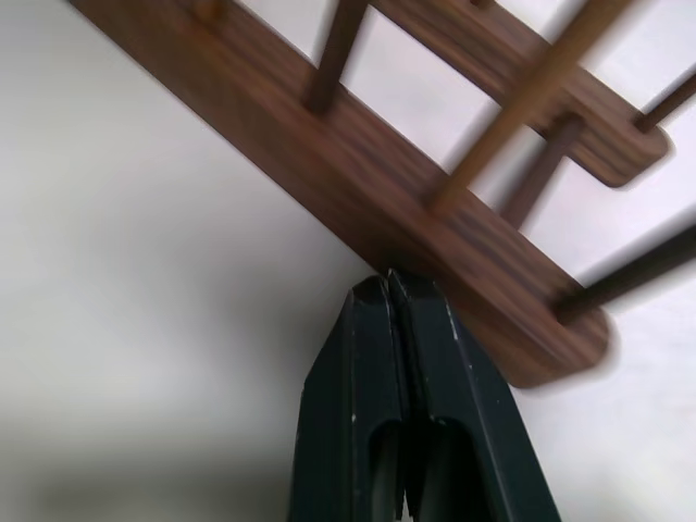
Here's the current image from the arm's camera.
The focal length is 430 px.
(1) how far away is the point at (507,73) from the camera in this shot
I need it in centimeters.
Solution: 16.9 centimeters.
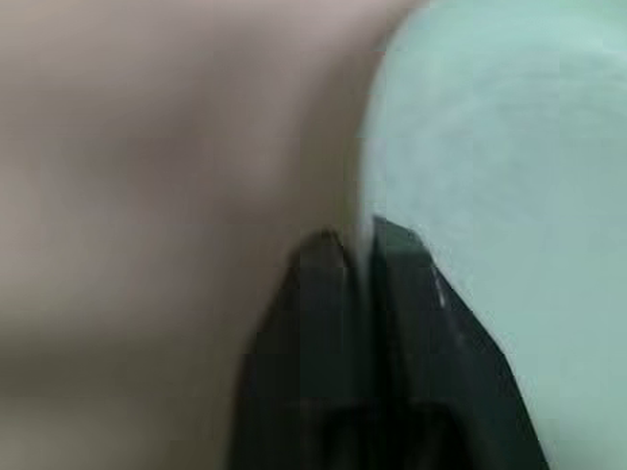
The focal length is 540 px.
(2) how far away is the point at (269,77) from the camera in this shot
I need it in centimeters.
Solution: 12.4 centimeters.
